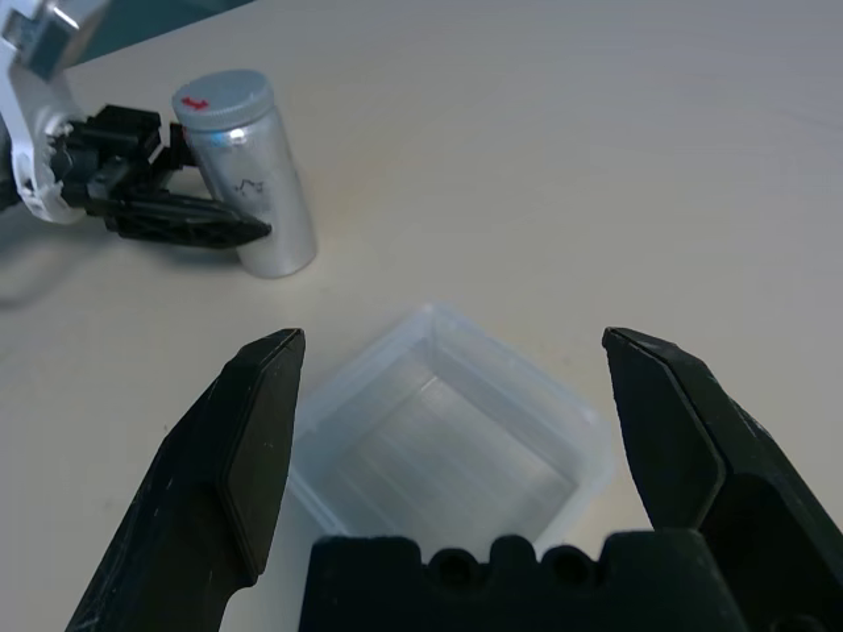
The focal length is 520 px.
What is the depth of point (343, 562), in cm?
6.2
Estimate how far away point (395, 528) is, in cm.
23.7
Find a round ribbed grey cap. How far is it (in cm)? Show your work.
Pixel: (227, 99)
Endpoints: (175, 112), (270, 88)
Apparent size = √((270 − 175)² + (112 − 88)²) = 98 px
Physical size ≈ 5.3 cm
Depth = focal length × physical size ÷ apparent size = 520 × 5.3 ÷ 98 = 28.1 cm
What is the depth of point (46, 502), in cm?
26.5
